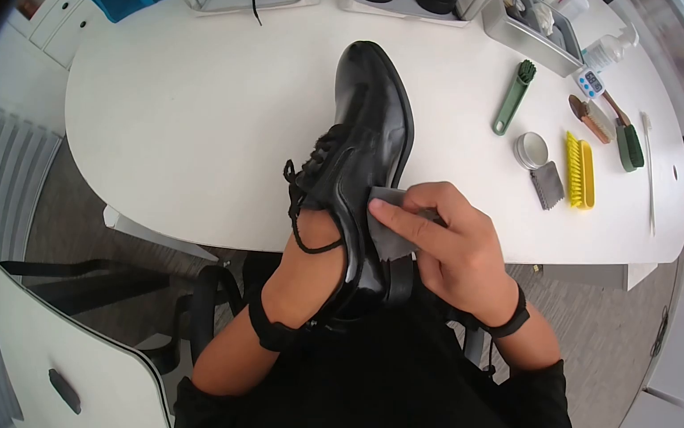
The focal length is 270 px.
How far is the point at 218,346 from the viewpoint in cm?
24.1

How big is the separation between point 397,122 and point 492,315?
0.203 metres

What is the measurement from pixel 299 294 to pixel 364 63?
0.228 meters

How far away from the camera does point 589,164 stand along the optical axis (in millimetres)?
338

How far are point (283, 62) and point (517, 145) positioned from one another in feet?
1.202

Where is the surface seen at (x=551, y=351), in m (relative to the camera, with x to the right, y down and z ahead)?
(0.277, 0.179, 0.247)

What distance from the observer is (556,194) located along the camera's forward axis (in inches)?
13.45

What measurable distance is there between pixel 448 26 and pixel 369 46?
0.803 feet

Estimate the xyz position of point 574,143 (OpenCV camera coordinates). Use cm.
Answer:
(40.9, -13.7, 34.2)

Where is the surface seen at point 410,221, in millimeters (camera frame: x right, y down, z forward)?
(52, 5, 200)

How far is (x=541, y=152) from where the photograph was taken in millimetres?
334

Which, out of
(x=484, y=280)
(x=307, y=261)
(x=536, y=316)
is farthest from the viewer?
(x=536, y=316)

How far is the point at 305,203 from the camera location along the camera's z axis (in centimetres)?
22.5

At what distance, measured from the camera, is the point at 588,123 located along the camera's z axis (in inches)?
14.19

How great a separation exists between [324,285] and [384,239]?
0.062 m

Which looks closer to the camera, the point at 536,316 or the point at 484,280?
the point at 484,280

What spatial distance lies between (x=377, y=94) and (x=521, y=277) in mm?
1194

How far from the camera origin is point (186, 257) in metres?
0.986

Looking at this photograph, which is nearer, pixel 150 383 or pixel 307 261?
pixel 307 261

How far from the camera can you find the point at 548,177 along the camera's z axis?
1.117ft

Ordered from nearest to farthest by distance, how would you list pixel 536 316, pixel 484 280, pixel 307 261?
pixel 484 280
pixel 307 261
pixel 536 316

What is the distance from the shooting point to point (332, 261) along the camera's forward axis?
0.219m
